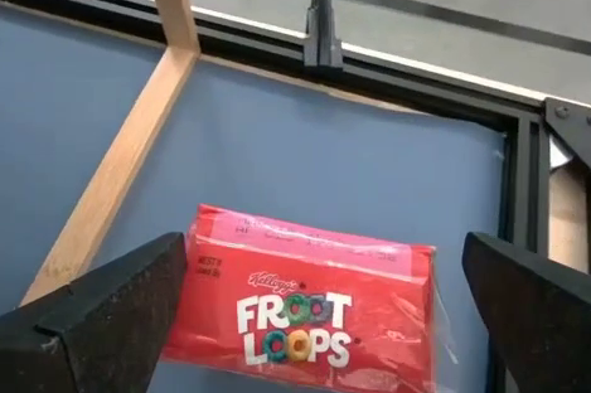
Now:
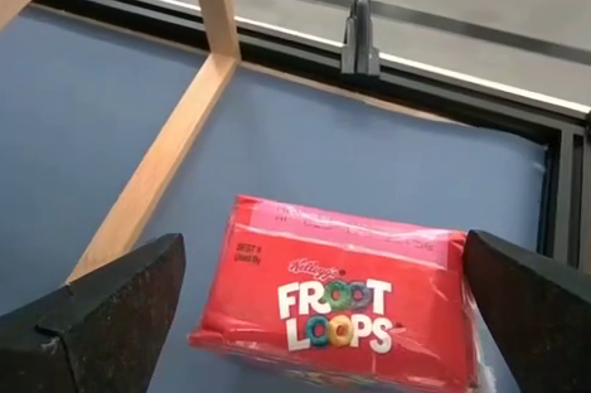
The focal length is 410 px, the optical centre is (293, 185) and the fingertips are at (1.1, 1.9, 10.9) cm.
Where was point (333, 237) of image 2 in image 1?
[294, 249]
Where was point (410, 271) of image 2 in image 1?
[371, 284]
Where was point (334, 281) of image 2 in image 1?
[294, 295]
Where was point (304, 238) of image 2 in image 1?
[265, 251]
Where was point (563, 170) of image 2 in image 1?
[521, 157]
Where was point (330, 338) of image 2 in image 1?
[288, 353]
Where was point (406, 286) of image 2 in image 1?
[367, 299]
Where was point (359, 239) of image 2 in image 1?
[321, 252]
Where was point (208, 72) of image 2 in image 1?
[167, 66]
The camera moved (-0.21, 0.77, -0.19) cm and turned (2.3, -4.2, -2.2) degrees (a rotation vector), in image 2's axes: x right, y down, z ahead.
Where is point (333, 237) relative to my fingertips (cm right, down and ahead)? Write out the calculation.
Same point in image 1: (294, 249)
Lens distortion: small
Corrected for the turn = (294, 249) rotated by (-2.3, 4.2, 2.2) degrees = (321, 267)
Shift in y = 267 - 237 = 30 px
Pixels from centre = 267 - 185 = 82 px
Depth = (focal length × move down - pixels from centre × move ahead) / shift = (410 × 0.77 - 82 × (-0.19)) / 30 = (315.7 - (-15.58)) / 30 = 331.28 / 30 = 11.0 cm
Right of the camera = (x - centre x) × depth / focal length = (333 - 293) × 11.0 / 410 = 1.1 cm
Down from the camera = (y - centre y) × depth / focal length = (237 - 185) × 11.0 / 410 = 1.4 cm
From the fingertips = (right, down, depth) - fingertips = (1.1, 1.4, 11.0) - (1.1, 1.9, 10.9) = (0.0, -0.5, 0.1) cm
Between the fingers? yes
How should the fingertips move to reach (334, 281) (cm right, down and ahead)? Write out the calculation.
Same point in image 1: (294, 295)
Lens distortion: small
Corrected for the turn = (294, 295) rotated by (-2.3, 4.2, 2.2) degrees = (320, 314)
Shift in y = 314 - 281 = 33 px
Pixels from centre = 314 - 185 = 129 px
Depth = (focal length × move down - pixels from centre × move ahead) / shift = (410 × 0.77 - 129 × (-0.19)) / 33 = (315.7 - (-24.51)) / 33 = 340.21 / 33 = 10.3 cm
Right of the camera = (x - centre x) × depth / focal length = (334 - 293) × 10.3 / 410 = 1.0 cm
Down from the camera = (y - centre y) × depth / focal length = (281 - 185) × 10.3 / 410 = 2.4 cm
From the fingertips = (right, down, depth) - fingertips = (1.0, 2.4, 10.3) - (1.1, 1.9, 10.9) = (-0.1, 0.5, -0.6) cm
Between the fingers? yes
